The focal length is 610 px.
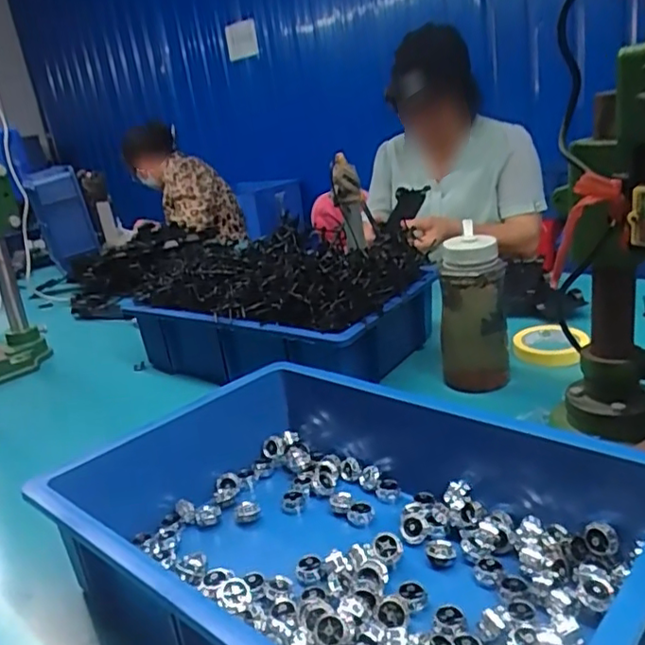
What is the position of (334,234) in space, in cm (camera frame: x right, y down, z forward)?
(1.9, -14.0, 96.5)

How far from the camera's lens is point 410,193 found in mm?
1705

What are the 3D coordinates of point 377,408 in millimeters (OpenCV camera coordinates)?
(60, 93, 662)

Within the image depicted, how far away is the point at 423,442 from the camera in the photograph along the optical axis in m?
0.623

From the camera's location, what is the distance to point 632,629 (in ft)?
1.049

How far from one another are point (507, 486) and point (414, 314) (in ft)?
1.451

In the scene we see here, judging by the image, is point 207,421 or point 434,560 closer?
point 434,560

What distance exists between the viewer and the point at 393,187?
5.915 feet

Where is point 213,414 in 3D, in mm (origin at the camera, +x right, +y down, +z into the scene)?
(-134, 113, 751)

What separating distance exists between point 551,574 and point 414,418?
0.190 m

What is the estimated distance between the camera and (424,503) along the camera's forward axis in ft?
1.932

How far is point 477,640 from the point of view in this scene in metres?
0.428

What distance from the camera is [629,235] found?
557mm

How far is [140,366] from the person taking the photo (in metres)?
1.158

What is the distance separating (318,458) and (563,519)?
0.908ft

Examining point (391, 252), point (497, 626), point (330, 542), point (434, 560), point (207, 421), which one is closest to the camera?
point (497, 626)

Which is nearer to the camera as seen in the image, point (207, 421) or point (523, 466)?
point (523, 466)

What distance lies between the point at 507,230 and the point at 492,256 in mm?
856

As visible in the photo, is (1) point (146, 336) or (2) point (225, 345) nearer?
(2) point (225, 345)

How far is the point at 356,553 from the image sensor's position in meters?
0.512

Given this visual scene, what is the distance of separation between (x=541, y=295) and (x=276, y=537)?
72.0 cm

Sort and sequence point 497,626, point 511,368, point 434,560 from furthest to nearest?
1. point 511,368
2. point 434,560
3. point 497,626

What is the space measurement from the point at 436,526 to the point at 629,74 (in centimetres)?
41.9
